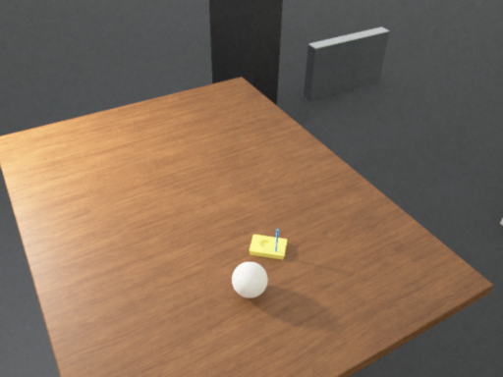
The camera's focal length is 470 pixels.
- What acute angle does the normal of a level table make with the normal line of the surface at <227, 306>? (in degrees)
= 0
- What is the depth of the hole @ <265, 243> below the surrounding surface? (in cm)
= 0.5
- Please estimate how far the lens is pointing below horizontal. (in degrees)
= 40
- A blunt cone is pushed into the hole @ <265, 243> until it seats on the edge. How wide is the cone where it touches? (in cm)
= 2.4
